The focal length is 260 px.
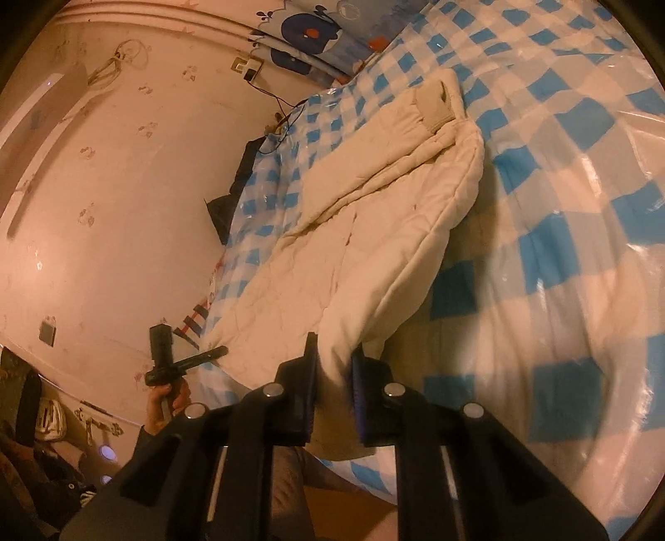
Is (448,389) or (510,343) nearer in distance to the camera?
(510,343)

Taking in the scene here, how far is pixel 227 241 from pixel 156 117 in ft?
2.851

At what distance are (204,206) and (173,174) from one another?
0.231 meters

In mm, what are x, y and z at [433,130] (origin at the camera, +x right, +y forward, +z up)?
(145, 302, 211)

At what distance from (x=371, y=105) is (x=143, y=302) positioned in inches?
40.62

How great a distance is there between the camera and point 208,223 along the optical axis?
0.975 metres

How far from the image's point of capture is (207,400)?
0.658 m

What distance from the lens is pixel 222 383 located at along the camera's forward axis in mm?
598

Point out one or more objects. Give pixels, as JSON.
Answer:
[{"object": "wall", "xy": [104, 207]}, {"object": "whale-print curtain", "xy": [307, 33]}]

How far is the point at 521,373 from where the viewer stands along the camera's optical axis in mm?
138

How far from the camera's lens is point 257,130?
1201 mm

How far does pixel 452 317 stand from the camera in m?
0.221

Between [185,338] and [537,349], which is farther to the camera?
[185,338]

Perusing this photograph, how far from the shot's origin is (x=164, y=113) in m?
0.914

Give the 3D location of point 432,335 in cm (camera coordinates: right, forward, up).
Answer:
(9.7, 23.1, -5.6)

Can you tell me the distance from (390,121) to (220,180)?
93.9 cm

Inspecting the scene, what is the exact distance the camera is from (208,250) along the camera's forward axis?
0.956m

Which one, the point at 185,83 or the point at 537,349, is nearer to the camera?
the point at 537,349
